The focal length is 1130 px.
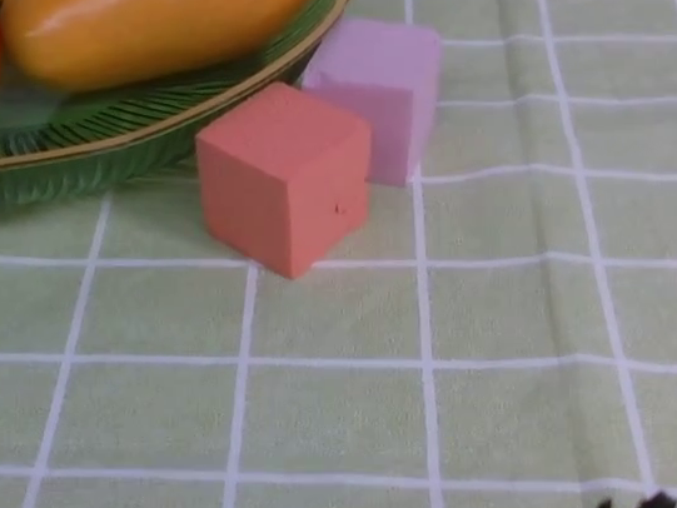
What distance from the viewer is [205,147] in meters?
0.318

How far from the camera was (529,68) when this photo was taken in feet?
1.326

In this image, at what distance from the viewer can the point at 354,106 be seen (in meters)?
0.341

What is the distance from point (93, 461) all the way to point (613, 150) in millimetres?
191

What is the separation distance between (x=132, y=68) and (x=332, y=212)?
9.2cm

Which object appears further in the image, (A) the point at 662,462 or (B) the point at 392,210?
(B) the point at 392,210

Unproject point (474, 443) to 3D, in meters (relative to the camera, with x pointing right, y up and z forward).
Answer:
(0.033, -0.046, 0.280)

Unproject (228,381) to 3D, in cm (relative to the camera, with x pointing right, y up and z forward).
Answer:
(-2.9, -3.3, 29.5)

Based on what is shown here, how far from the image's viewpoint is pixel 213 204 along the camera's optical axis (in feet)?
1.082

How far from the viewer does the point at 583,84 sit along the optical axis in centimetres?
39.6

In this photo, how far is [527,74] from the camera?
401mm

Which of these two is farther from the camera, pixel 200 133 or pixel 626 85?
pixel 626 85

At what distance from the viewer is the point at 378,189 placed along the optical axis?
13.96 inches

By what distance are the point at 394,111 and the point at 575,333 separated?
8.3 centimetres

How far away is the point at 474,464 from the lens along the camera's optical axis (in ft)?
0.903

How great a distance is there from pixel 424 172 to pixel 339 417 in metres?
0.104

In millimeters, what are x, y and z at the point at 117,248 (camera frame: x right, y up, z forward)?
(-66, 2, 335)

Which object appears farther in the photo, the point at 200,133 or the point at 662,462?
the point at 200,133

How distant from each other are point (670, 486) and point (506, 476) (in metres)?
0.036

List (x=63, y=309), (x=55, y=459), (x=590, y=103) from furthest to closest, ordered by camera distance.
(x=590, y=103), (x=63, y=309), (x=55, y=459)

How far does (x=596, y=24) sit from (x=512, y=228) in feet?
0.387

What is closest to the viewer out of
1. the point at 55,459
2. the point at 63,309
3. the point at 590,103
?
the point at 55,459

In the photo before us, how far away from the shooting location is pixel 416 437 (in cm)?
28.1
